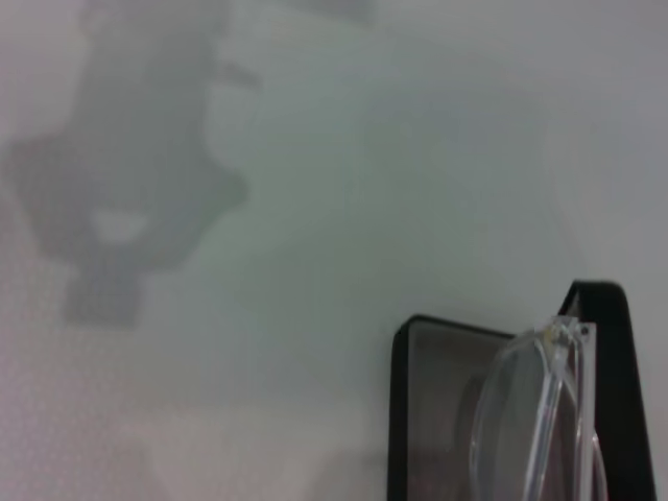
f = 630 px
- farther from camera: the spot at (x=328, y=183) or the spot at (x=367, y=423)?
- the spot at (x=328, y=183)
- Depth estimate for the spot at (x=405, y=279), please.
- 12 inches
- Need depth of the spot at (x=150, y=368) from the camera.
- 9 inches
